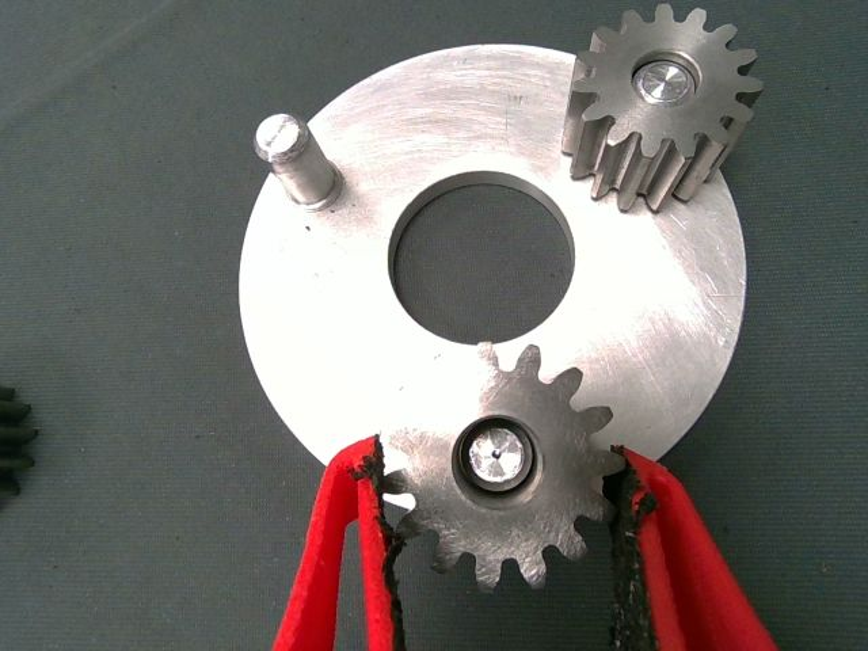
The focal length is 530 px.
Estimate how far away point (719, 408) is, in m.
0.133
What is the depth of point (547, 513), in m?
0.082
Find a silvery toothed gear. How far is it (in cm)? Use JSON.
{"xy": [661, 94], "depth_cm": 11.8}
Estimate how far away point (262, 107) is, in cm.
16.7
